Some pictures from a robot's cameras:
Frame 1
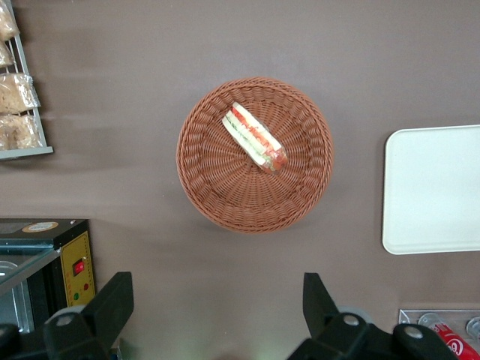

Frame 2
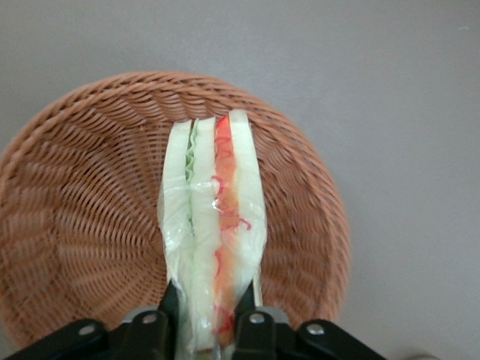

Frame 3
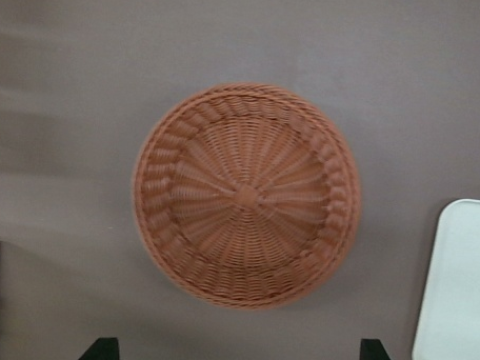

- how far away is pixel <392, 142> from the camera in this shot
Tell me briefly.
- The depth of pixel <392, 142> is 54.1 centimeters.
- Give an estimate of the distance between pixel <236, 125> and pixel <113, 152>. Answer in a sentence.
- The vector from pixel <236, 125> to pixel <113, 152> has a length of 18.2 centimeters.
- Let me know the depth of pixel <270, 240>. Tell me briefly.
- Measured from the camera, pixel <270, 240> is 56.5 centimeters away.
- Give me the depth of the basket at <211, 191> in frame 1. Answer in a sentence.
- Seen from the camera, the basket at <211, 191> in frame 1 lies at a depth of 59.8 centimeters.
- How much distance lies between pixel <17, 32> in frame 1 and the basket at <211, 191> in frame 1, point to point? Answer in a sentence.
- The segment joining pixel <17, 32> in frame 1 and the basket at <211, 191> in frame 1 has a length of 46.6 centimeters.
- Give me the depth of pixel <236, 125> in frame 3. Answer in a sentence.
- Looking through the camera, pixel <236, 125> in frame 3 is about 55.6 centimeters away.
